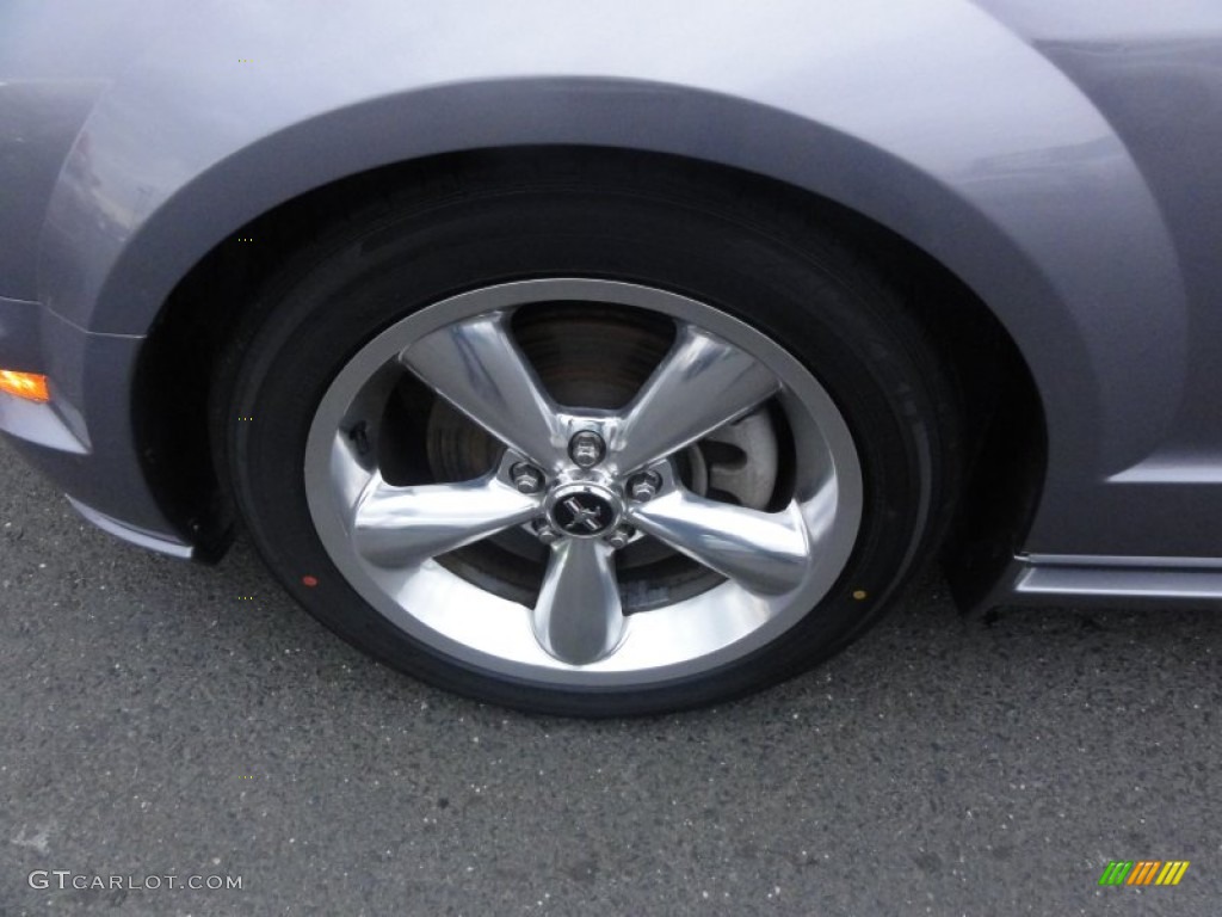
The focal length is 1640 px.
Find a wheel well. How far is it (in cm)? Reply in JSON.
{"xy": [322, 208], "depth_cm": 144.0}
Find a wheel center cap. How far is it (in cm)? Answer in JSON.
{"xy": [582, 510], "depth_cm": 161.5}
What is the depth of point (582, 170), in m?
1.391
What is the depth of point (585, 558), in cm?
166.7
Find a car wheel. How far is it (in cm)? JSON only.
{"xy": [587, 436], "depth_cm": 157.3}
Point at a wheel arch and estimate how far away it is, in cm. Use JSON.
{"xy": [776, 122], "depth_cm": 131.1}
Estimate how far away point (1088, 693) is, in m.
1.790
